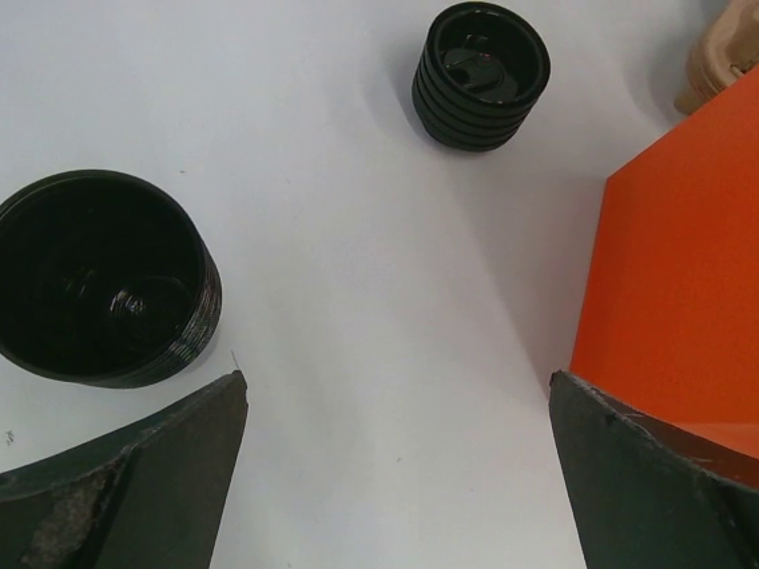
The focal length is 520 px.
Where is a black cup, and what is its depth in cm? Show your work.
Pixel: (484, 67)
Edges: (421, 58), (537, 97)
Apparent span = √((537 − 421)² + (97 − 58)²) = 122 px
Actual span ≈ 8.4 cm
Depth = focal length × actual span ÷ apparent span = 520 × 8.4 ÷ 122 = 35.8 cm
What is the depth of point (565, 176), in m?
0.427
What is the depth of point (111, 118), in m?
0.361
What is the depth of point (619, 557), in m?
0.103
